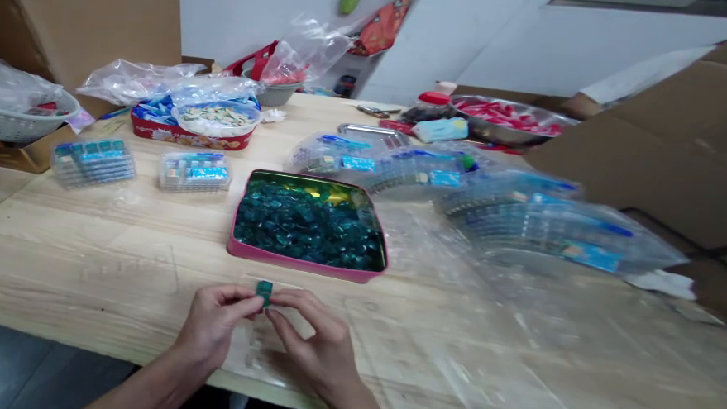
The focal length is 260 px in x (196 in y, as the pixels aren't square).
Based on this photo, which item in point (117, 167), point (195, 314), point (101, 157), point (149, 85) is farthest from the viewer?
point (149, 85)

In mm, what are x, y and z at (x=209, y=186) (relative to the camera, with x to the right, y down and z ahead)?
(-286, -38, 480)

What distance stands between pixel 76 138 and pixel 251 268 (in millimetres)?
588

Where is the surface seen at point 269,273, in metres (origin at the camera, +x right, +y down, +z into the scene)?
(-0.134, 0.150, 0.427)

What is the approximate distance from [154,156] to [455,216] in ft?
2.241

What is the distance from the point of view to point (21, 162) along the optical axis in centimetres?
27.6

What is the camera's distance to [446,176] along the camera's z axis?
2.251 feet

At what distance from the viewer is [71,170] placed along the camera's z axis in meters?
0.295

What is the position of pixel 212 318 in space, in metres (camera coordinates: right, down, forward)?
(-0.140, 0.160, 0.254)

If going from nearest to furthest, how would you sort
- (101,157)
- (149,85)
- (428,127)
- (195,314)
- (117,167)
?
(195,314), (101,157), (117,167), (149,85), (428,127)

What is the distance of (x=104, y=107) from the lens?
506 mm

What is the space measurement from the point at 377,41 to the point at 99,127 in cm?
162.2

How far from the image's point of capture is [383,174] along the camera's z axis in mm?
635

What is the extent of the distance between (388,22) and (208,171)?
1672mm

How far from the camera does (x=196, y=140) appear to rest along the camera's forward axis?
56.0cm

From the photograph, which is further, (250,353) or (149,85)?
(149,85)

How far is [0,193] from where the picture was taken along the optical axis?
0.786ft

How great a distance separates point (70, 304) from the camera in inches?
9.55

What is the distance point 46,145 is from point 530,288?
3.077ft

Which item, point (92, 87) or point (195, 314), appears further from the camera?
point (92, 87)

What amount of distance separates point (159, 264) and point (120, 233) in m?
0.105

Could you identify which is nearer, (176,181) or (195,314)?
(195,314)

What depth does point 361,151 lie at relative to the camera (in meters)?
0.624
